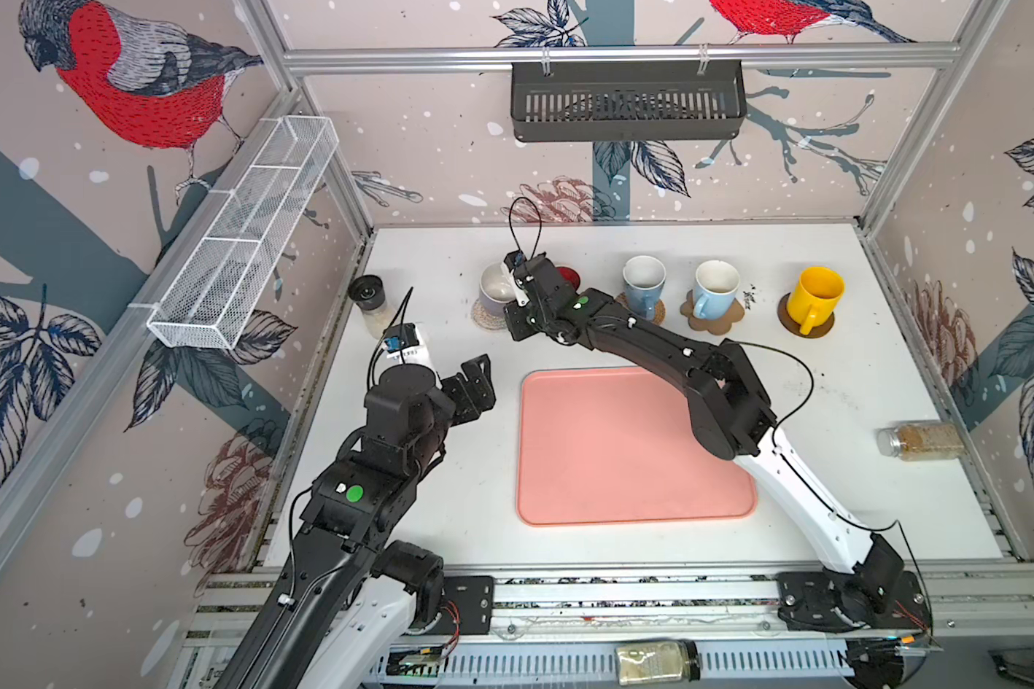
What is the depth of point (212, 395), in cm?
79.5
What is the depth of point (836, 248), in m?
1.202
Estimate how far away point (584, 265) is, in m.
1.170
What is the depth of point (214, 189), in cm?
78.6
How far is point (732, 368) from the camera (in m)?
0.645
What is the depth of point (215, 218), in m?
0.747
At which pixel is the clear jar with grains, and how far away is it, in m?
(908, 440), 0.855 m
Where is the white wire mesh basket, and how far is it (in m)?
(200, 310), 0.703 m
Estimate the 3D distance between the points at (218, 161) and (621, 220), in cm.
79.4
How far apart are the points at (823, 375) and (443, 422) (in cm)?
70.6
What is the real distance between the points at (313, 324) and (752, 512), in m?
0.909
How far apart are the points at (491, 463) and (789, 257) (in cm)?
76.0
